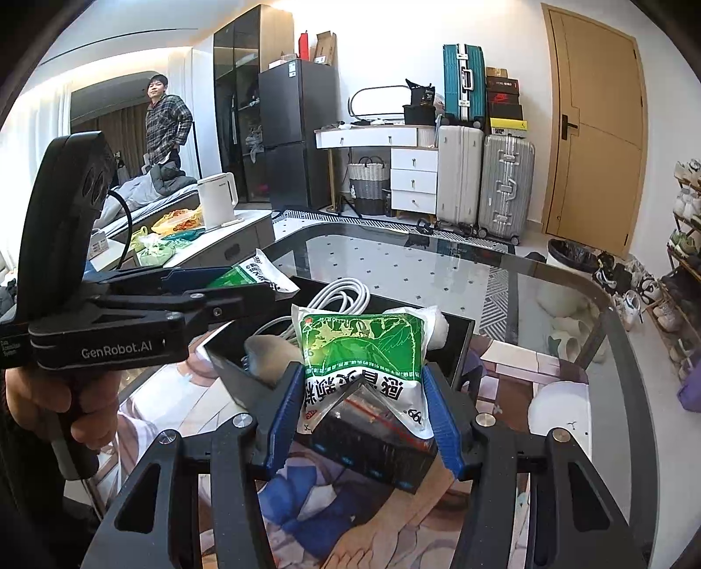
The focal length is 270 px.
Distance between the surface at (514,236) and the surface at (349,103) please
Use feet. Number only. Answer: 5.9
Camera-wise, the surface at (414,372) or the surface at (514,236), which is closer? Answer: surface at (414,372)
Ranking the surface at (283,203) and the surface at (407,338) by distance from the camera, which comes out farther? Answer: surface at (283,203)
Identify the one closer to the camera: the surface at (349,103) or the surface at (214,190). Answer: surface at (214,190)
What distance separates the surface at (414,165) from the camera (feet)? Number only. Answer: 5.6
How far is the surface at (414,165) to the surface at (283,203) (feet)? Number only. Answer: 4.3
